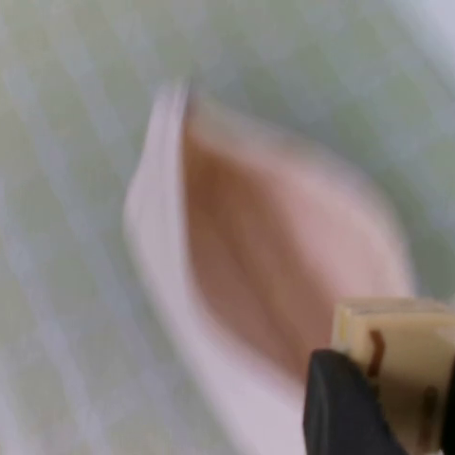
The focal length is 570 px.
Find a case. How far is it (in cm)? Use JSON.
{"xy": [265, 255], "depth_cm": 35.0}
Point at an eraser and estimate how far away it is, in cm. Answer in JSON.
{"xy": [395, 353], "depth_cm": 10.8}
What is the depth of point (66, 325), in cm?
33.6
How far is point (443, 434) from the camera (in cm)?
11.8
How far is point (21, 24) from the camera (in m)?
0.393
